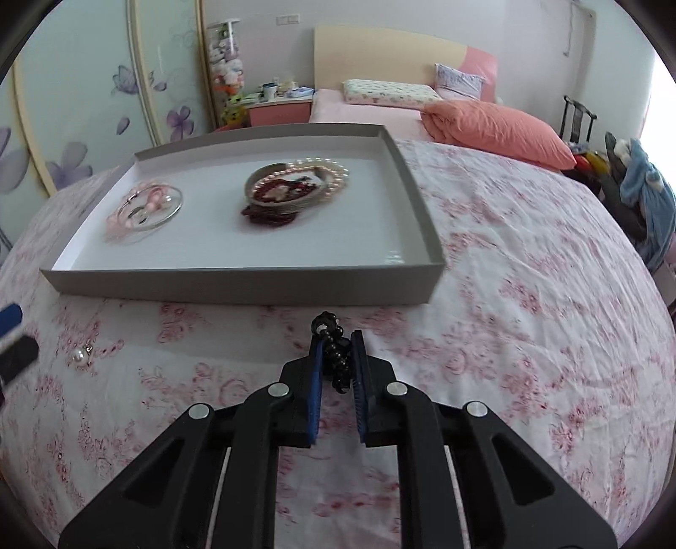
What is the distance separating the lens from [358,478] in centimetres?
8.7

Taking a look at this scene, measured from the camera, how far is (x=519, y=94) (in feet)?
5.047

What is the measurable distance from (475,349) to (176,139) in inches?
74.57

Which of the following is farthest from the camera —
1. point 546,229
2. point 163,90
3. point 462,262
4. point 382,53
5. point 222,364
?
point 382,53

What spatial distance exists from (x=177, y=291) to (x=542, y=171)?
48.8cm

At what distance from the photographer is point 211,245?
17.4 cm

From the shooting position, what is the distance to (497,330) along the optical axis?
13.3cm

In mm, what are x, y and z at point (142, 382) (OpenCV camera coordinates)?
(-111, 61, 107)

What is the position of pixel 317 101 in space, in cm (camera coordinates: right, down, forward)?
(-13.4, -114.0, 144.3)

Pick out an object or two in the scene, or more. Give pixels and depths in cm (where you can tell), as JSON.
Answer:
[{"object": "cloth-covered table", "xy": [528, 296], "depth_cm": 14.9}, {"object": "grey shallow tray", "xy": [237, 285], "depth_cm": 12.5}, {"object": "small round dish", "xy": [281, 190], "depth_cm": 19.9}, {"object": "pearl earring", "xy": [80, 355]}, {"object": "black bead bracelet", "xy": [338, 359]}]

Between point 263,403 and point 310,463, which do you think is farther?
point 310,463

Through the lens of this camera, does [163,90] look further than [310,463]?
Yes

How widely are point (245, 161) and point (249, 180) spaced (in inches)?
3.09

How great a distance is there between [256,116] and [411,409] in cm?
198.4

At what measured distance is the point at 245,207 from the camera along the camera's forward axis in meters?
0.200

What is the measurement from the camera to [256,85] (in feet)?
5.277

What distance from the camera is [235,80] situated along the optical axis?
1.437 m

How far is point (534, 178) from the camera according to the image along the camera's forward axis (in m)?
0.275
